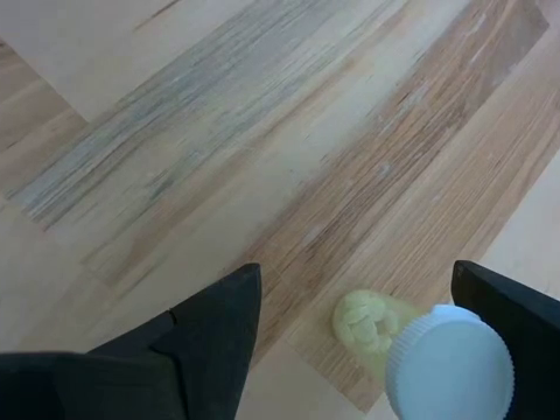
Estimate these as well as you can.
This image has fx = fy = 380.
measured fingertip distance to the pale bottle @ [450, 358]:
4.4 cm.
